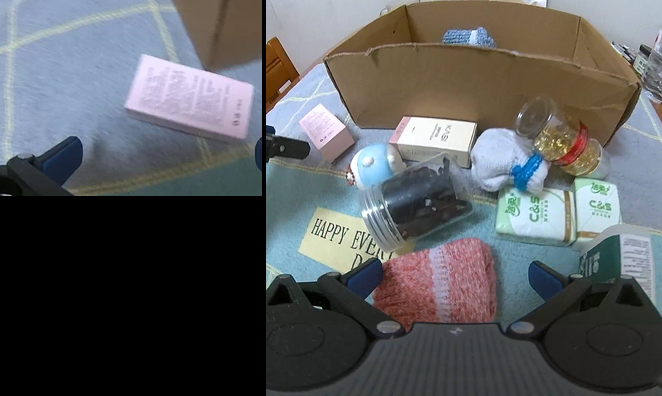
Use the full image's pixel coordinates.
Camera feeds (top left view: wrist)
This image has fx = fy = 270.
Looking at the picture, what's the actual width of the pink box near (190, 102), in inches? Approx. 1.6 in
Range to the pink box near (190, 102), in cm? Approx. 16.7 cm
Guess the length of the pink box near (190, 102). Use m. Approx. 0.079 m
